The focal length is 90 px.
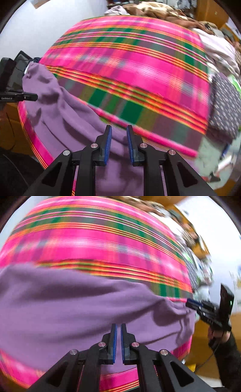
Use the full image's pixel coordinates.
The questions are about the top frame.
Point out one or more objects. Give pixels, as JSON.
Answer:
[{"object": "dark dotted cloth", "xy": [224, 105]}]

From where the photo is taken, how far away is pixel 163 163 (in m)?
0.061
